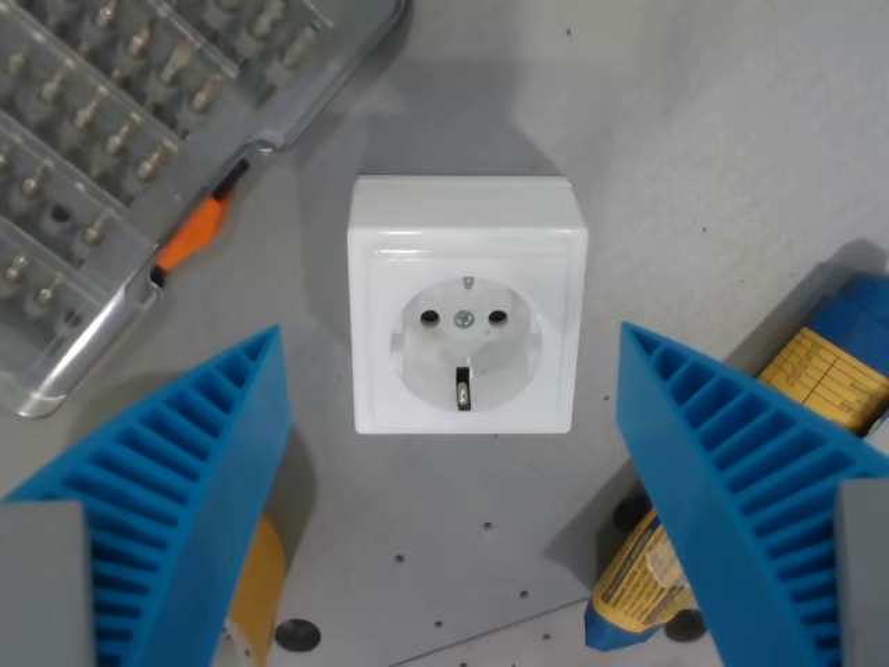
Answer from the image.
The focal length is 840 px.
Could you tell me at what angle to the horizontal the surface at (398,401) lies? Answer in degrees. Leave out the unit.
1
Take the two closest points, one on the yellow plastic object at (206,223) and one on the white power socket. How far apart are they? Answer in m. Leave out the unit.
0.036
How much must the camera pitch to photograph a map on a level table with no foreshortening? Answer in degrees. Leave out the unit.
26
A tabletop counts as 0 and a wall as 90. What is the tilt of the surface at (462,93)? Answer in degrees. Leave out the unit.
0
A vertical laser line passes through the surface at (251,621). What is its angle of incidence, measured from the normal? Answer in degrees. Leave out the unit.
90
